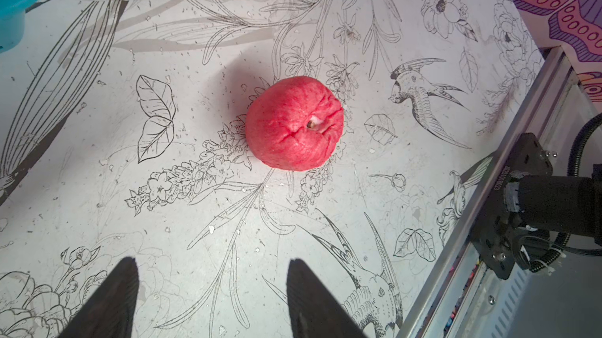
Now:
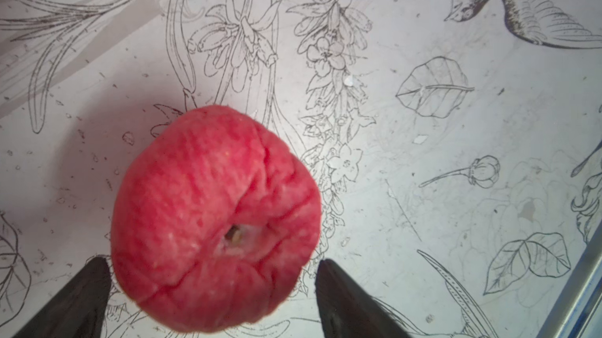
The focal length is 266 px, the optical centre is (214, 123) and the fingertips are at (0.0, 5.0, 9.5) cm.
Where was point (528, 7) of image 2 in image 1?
[422, 109]
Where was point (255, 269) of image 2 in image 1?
[322, 134]
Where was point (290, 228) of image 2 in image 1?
[333, 120]
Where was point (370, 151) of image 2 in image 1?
[349, 146]
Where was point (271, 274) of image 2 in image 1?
[328, 137]
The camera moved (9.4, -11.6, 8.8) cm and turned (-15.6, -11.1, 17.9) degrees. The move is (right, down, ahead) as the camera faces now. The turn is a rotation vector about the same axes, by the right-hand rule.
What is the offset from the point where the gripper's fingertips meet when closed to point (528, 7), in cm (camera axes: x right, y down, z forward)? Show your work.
Same point in image 1: (422, 109)
Lens distortion: small, but non-square pixels can throw off triangulation
Depth by eye ≈ 15.9 cm
Right of the camera ≈ 18.9 cm
Down from the camera ≈ -6.5 cm
Offset = (right, down, depth) − fingertips = (18.9, -6.5, 15.9) − (0.0, 5.0, 9.5) = (18.9, -11.5, 6.4) cm
Would closing now pinch that exact spot? no
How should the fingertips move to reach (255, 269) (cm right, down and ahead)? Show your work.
Same point in image 1: (322, 134)
Lens distortion: small
Without the rotation = (322, 134) rotated by (15.6, 11.1, -17.9) degrees = (380, 10)
Parallax in y = 10 − 269 = -259 px
Pixels from centre = 10 − 123 = -113 px
Depth = (focal length × move down − pixels from centre × move ahead) / parallax = (266 × (-11.6) − (-113) × 8.8) / (-259) = (-3085.6 − (-994.4)) / (-259) = -2091.2 / (-259) = 8.1 cm
Right of the camera ≈ 1.2 cm
Down from the camera ≈ 4.2 cm
Offset = (right, down, depth) − fingertips = (1.2, 4.2, 8.1) − (0.0, 5.0, 9.5) = (1.2, -0.8, -1.4) cm
Would closing now pinch that exact spot? maybe
